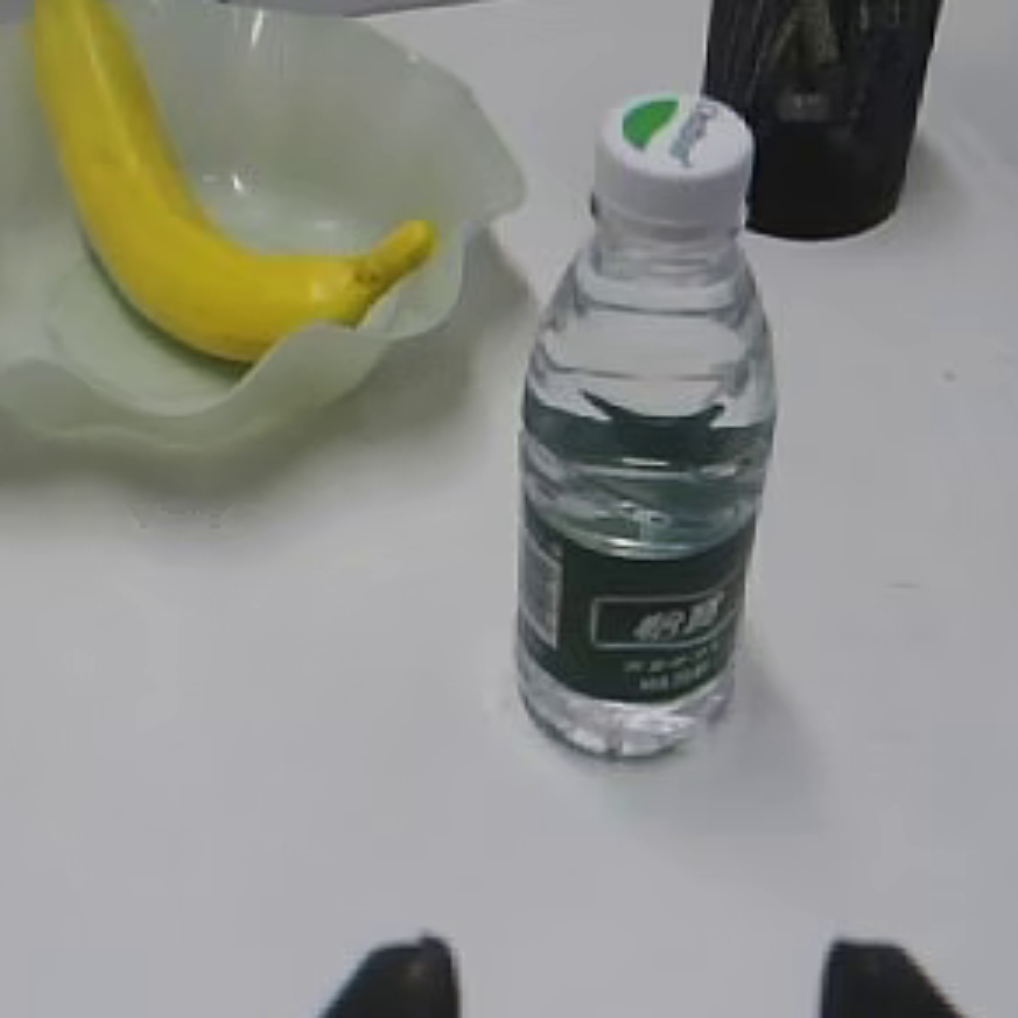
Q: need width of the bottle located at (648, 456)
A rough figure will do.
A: 6 cm.
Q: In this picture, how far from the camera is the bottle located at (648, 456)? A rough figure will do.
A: 37 cm.
